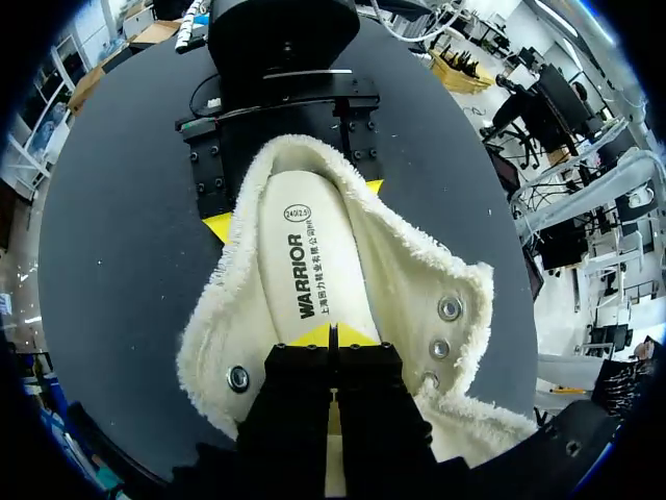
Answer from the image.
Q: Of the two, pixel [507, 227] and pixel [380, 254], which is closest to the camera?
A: pixel [380, 254]
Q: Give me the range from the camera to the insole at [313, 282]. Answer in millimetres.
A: 124
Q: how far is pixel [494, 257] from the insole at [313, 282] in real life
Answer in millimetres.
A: 194
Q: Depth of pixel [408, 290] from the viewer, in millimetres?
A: 97
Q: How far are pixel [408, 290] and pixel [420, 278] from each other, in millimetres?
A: 10
